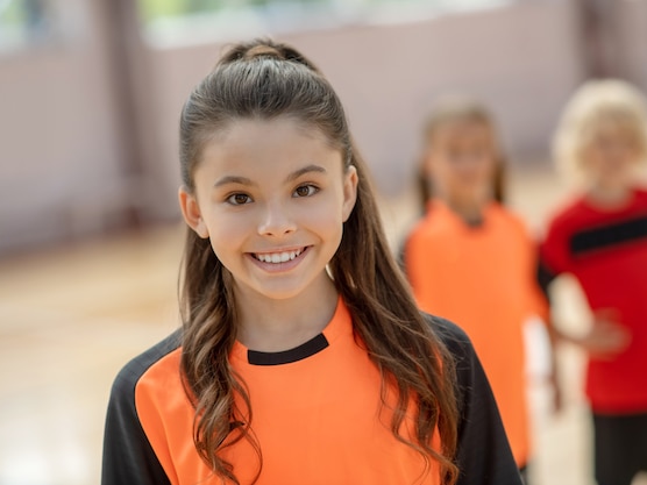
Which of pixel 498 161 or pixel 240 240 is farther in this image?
pixel 498 161

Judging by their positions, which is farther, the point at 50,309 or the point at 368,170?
the point at 50,309

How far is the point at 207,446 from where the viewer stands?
2.66 meters

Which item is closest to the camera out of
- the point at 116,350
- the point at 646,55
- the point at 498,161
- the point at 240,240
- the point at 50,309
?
the point at 240,240

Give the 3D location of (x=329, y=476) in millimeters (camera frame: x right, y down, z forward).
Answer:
(9, 315, 2699)

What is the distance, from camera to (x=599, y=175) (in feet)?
18.0

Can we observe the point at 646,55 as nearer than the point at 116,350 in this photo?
No

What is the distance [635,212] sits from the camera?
5449 mm

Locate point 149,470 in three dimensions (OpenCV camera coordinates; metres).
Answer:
(-0.24, 0.31, 2.74)

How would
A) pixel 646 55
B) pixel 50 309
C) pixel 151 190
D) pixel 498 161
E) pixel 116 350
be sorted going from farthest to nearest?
pixel 646 55 > pixel 151 190 > pixel 50 309 > pixel 116 350 > pixel 498 161

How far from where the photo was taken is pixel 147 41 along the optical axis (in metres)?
19.0

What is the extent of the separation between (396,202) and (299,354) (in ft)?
51.3

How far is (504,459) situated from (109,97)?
16.5m

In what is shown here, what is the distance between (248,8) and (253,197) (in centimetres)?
1799

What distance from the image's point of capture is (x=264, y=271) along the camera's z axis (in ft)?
8.89

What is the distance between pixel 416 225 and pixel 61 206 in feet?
43.6

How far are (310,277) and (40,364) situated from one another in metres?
8.75

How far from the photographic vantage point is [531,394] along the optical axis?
27.8ft

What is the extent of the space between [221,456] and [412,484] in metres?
0.27

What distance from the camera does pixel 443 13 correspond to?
22181 mm

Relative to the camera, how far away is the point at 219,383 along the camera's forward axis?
2732mm

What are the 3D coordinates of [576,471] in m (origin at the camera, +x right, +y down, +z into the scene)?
(0.88, 0.79, 6.92)

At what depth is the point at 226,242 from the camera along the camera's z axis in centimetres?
269
